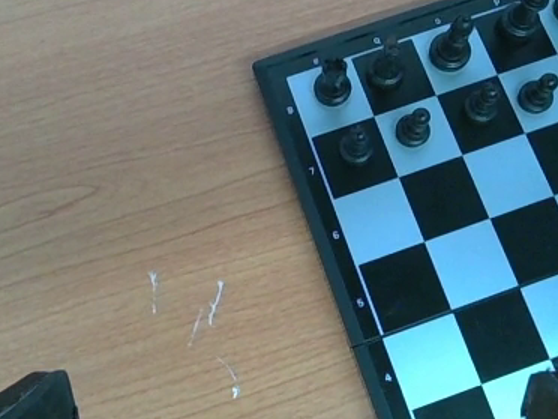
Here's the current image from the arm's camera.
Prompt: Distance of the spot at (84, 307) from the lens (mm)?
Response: 279 millimetres.

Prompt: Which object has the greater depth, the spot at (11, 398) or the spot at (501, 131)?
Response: The spot at (501, 131).

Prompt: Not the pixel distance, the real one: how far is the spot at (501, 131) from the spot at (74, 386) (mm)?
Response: 229 millimetres.

